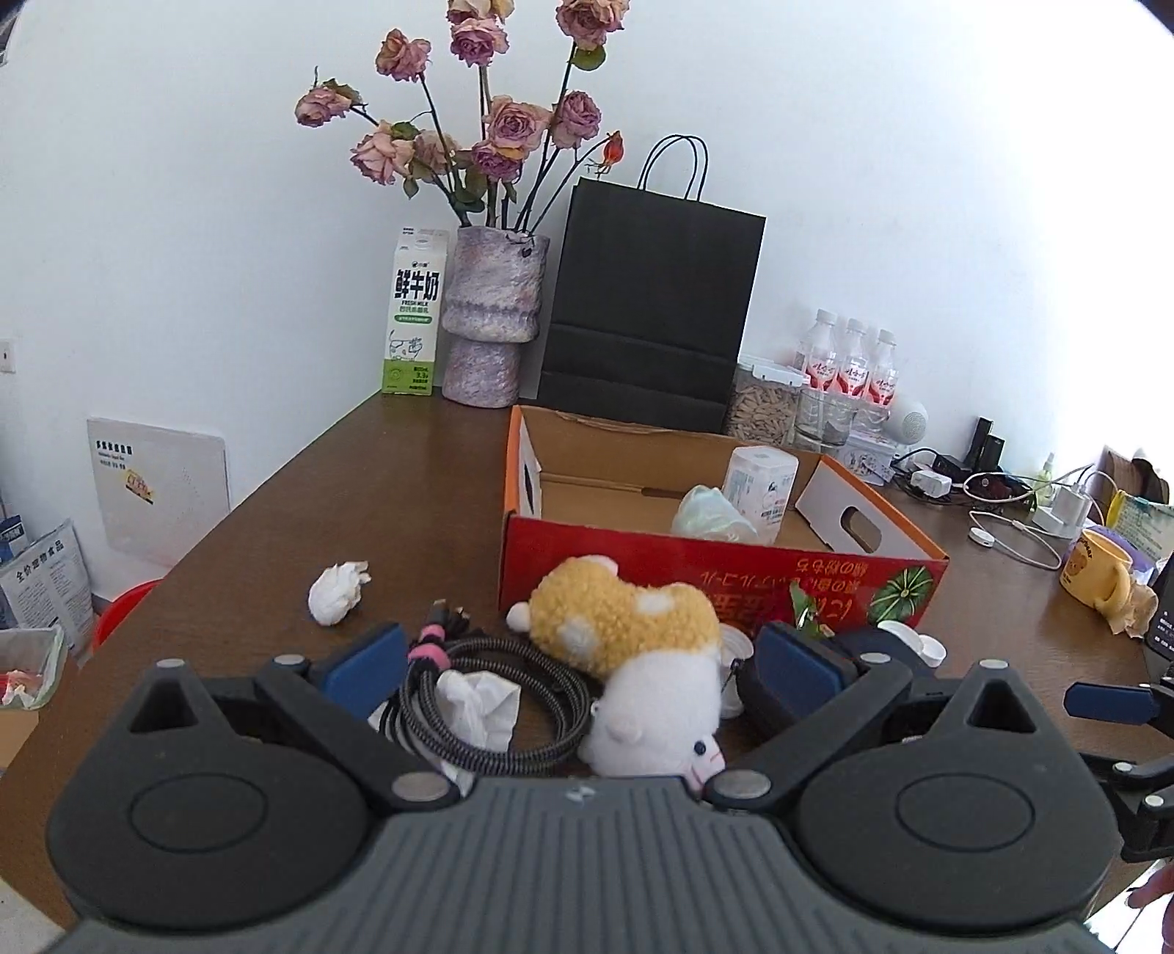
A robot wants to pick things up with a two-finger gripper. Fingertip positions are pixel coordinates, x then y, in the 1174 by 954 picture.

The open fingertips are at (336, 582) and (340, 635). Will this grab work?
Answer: Yes

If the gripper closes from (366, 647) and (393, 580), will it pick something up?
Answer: No

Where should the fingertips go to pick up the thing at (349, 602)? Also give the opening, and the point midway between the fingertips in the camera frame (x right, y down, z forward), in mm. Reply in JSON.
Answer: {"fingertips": [[300, 618], [382, 594]], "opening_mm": 55, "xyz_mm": [-140, 67, 295]}

